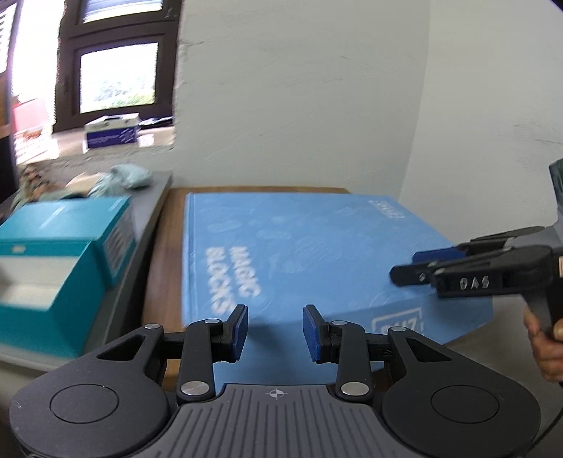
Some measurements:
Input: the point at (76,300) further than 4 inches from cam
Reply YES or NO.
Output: YES
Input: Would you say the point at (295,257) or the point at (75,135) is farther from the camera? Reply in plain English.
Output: The point at (75,135), I'd say.
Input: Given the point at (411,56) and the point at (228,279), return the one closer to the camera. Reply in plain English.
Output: The point at (228,279) is closer to the camera.
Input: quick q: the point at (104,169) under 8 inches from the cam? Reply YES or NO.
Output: NO
